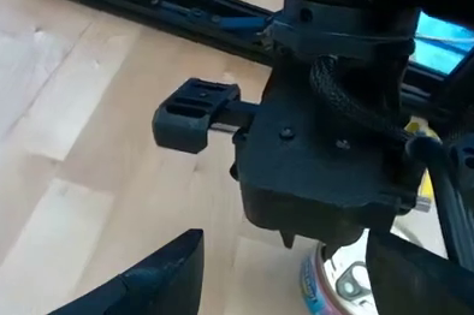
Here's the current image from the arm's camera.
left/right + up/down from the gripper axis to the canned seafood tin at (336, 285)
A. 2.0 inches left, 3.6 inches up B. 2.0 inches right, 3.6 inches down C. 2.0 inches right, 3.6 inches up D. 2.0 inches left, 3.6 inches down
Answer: B
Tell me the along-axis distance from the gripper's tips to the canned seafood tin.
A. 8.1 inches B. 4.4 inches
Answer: B
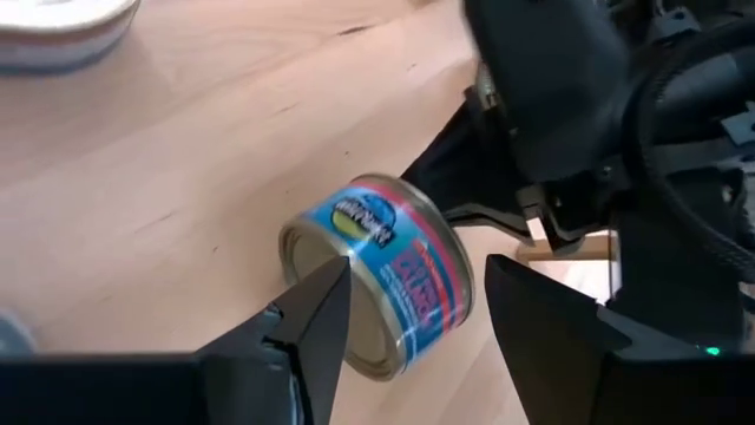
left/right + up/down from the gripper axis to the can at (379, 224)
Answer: 0.3 inches left, 0.1 inches up.
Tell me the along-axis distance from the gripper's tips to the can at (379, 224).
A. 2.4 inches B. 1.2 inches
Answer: B
